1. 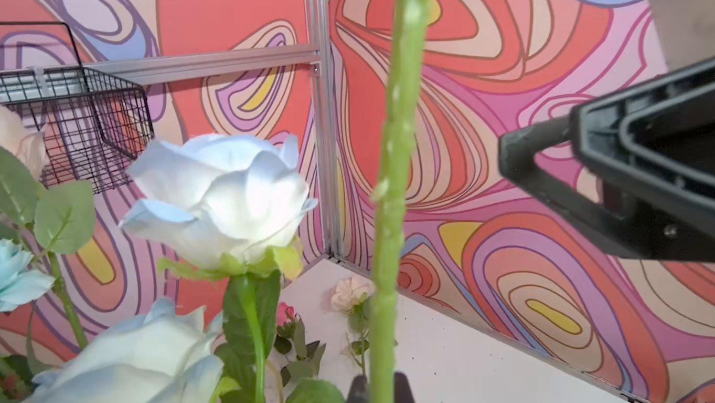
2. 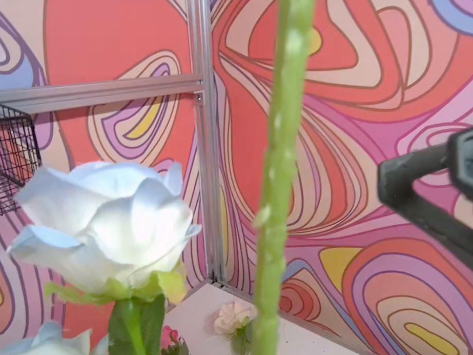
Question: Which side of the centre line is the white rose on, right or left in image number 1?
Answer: Left.

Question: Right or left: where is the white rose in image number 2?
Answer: Left.

